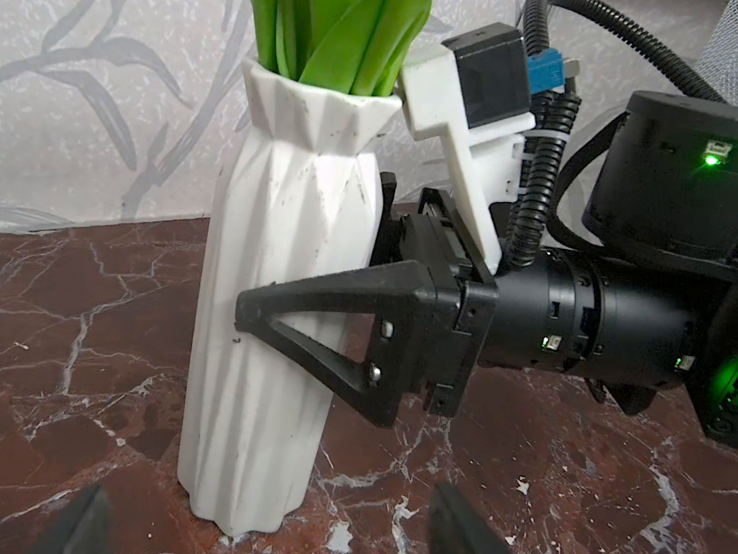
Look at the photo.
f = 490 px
**Question:** In this image, is pixel (465, 96) over 4.3 inches away from the camera? Yes or no?
**Answer:** Yes.

**Question:** Pixel (108, 427) and pixel (697, 533): which of them is farther from the lens?
**Answer:** Pixel (697, 533).

**Question:** Does pixel (697, 29) lie farther from the camera than pixel (44, 476)? Yes or no?
**Answer:** Yes.

**Question:** How far from the camera would you say pixel (299, 295) is?
**Answer:** ~8.0 inches.

